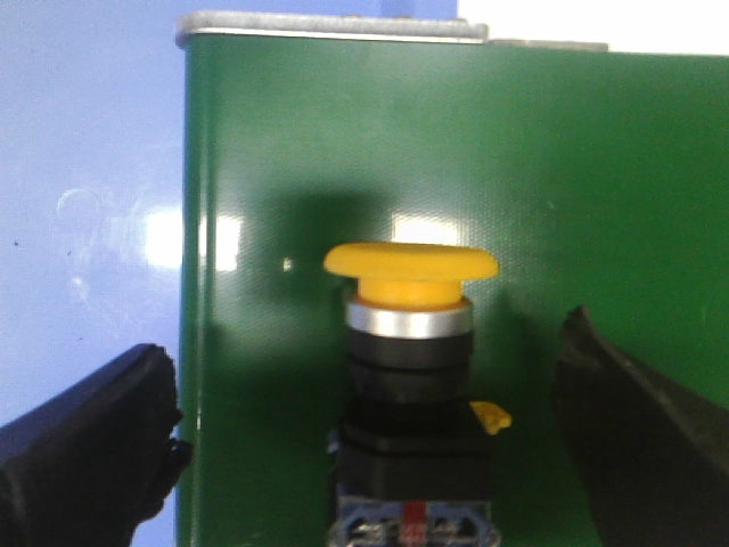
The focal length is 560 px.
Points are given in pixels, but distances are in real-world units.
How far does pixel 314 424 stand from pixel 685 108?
0.13 metres

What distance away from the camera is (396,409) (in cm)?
11.2

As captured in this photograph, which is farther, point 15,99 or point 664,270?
point 15,99

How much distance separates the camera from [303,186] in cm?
14.1

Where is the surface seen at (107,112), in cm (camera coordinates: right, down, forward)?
(-9.4, -4.9, 20.4)

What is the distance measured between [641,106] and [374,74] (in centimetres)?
7.0

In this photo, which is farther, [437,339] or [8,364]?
[8,364]

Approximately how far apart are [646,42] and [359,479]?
0.20m

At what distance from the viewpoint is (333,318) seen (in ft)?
0.47

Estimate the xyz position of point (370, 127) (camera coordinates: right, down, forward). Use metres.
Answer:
(0.001, -0.031, 0.142)

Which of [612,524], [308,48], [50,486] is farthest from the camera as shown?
[308,48]

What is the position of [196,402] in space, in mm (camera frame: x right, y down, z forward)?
(-43, 39, 141)

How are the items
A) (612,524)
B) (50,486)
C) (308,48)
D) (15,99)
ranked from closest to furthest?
(50,486) < (612,524) < (308,48) < (15,99)

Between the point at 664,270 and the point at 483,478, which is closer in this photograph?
the point at 483,478

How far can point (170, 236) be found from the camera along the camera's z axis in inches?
8.11

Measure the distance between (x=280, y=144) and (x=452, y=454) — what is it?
0.08 meters

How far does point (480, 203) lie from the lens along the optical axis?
14.4 cm

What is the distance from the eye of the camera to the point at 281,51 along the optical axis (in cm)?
14.0

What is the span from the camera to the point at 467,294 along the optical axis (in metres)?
0.14

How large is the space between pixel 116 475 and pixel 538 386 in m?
0.10

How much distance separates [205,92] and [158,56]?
0.262 feet

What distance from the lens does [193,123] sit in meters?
0.14

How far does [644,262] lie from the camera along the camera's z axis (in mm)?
147
